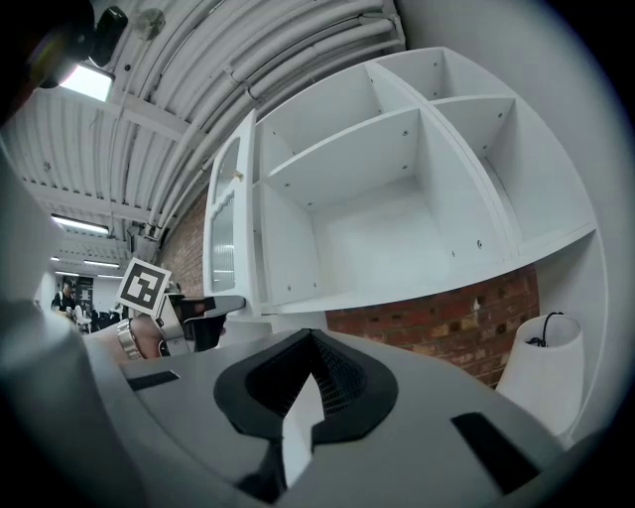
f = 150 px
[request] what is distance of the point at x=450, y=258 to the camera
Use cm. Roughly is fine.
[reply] approx. 30 centimeters
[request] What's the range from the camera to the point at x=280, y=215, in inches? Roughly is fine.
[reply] approx. 15 inches
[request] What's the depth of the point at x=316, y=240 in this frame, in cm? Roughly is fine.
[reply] approx. 53 centimeters
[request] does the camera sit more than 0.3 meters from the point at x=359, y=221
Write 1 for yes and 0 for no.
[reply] 1
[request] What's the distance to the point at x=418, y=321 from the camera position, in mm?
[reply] approx. 392 millimeters
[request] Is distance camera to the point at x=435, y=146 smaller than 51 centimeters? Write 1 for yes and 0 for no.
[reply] 1
